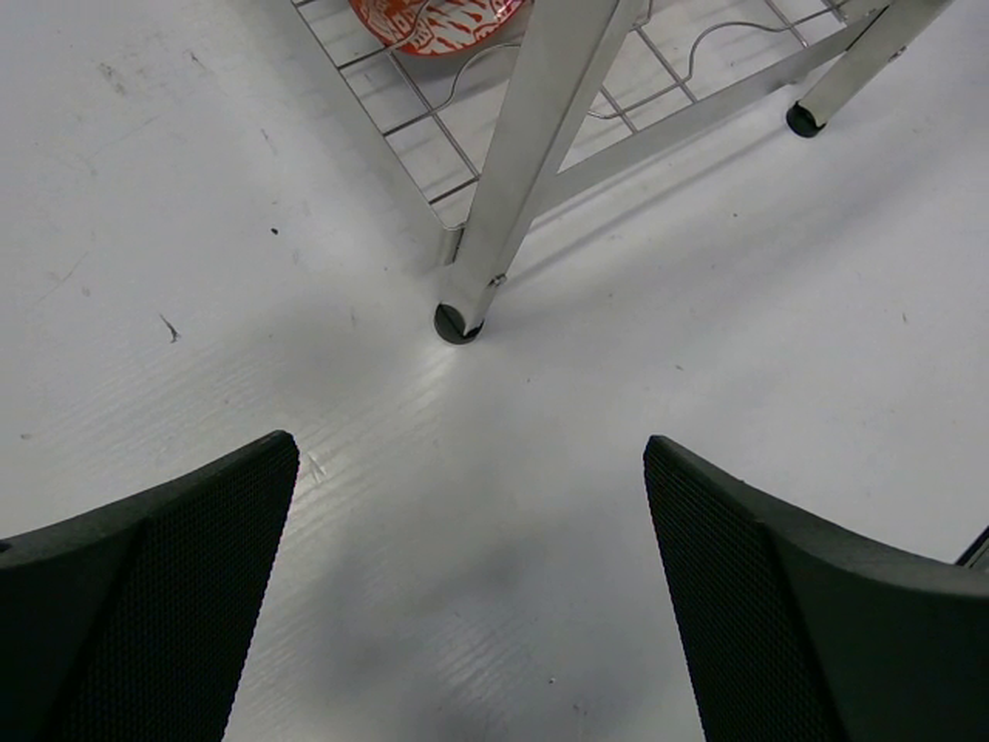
**Question:** Give the lateral move that would center the gripper on the patterned bowl @ x=452, y=27. [millimetres] No need to be exact.
**Answer:** 17 mm left

**Question:** how much further forward from the gripper tips to the patterned bowl @ x=452, y=27
[millimetres] No need to be exact.
**Answer:** about 234 mm

